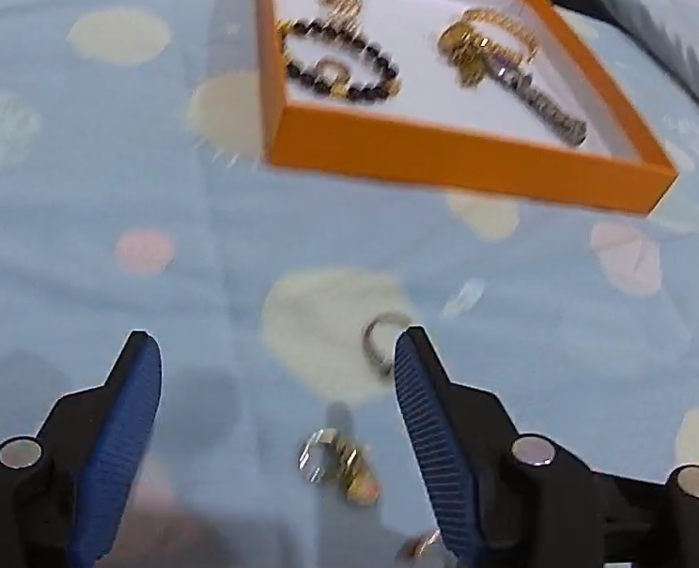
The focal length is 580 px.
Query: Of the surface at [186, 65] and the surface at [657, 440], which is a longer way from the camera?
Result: Of the surface at [186, 65] and the surface at [657, 440], the one sitting further away is the surface at [186, 65].
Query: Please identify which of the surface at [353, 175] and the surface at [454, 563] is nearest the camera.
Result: Of the surface at [353, 175] and the surface at [454, 563], the one in front from the camera's view is the surface at [454, 563].
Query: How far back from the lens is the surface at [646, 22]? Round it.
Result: Looking through the camera, the surface at [646, 22] is about 45 cm away.
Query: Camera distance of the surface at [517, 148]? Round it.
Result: Looking through the camera, the surface at [517, 148] is about 23 cm away.
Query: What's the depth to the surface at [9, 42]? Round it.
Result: In this image, the depth of the surface at [9, 42] is roughly 22 cm.
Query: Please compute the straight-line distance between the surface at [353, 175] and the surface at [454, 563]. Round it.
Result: The direct distance between the surface at [353, 175] and the surface at [454, 563] works out to 15 cm.
